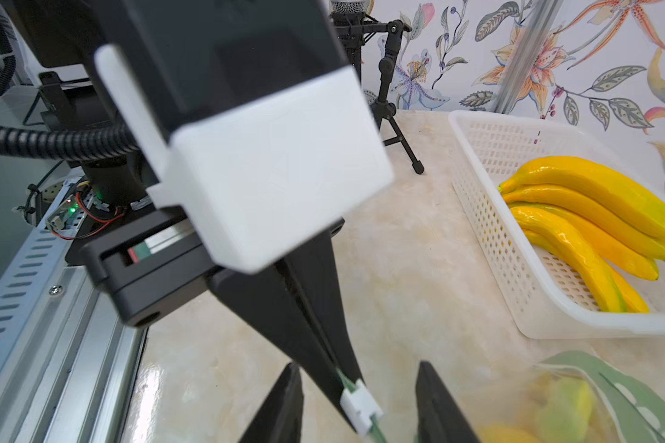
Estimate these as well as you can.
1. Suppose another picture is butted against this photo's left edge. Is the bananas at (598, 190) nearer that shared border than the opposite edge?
no
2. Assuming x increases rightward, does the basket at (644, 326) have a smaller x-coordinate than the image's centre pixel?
no
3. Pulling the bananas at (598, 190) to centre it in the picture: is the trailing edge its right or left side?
right
